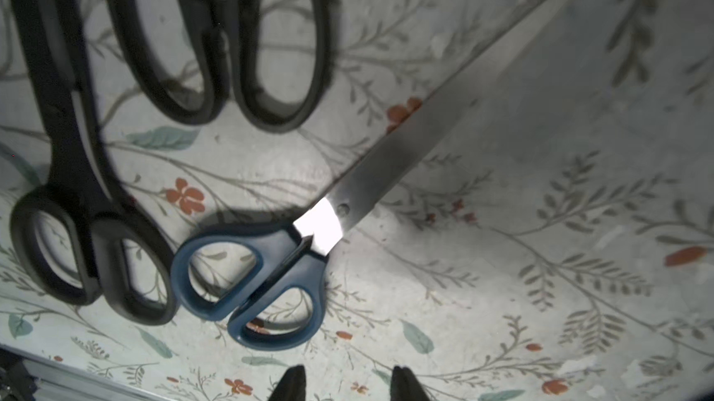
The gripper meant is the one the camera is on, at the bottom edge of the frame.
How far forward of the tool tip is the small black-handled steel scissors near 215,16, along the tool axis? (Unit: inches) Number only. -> 1.2
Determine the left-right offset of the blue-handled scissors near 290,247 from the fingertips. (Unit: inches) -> 1.0 left
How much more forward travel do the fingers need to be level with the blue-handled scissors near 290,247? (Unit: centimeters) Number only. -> 3.2
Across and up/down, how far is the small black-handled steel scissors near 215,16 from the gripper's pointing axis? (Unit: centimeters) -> 3.8 left / 10.1 up
